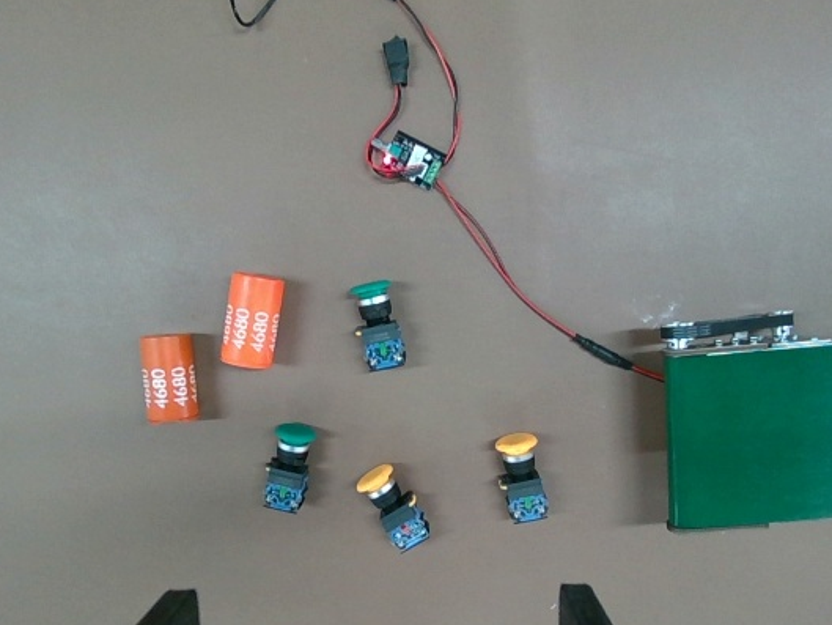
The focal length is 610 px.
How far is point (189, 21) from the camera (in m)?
0.537
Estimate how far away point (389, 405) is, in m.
0.583
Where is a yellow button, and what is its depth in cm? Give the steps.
Pixel: (519, 443)
Edges: (496, 444), (537, 444)
Apparent size = 537 - 496 = 41 px
Real size ≈ 3.7 cm
Distance from the camera = focal length * real size / apparent size = 610 * 3.7 / 41 = 55.0 cm
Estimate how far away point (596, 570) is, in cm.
59.7
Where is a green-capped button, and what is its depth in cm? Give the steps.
Pixel: (299, 435)
Edges: (276, 434), (315, 434)
Apparent size = 315 - 276 = 39 px
Real size ≈ 3.6 cm
Distance from the camera = focal length * real size / apparent size = 610 * 3.6 / 39 = 56.3 cm
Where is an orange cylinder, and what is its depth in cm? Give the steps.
Pixel: (254, 296)
Edges: (245, 367), (259, 274)
Apparent size = sqrt((259 - 245)^2 + (367 - 274)^2) = 94 px
Real size ≈ 8.3 cm
Distance from the camera = focal length * real size / apparent size = 610 * 8.3 / 94 = 53.9 cm
